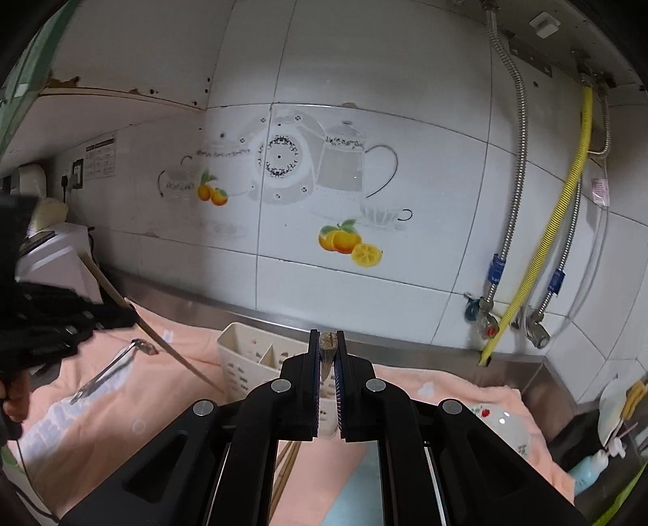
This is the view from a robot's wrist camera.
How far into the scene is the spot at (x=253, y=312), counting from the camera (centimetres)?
Approximately 44.6 centimetres
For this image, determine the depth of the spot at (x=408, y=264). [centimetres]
Approximately 37.1 centimetres
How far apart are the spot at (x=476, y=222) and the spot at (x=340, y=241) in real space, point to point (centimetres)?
Approximately 21.7 centimetres
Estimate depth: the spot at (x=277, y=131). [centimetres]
Approximately 32.4 centimetres
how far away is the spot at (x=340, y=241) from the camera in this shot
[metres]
Approximately 0.376 metres
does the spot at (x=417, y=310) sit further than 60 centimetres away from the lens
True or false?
False
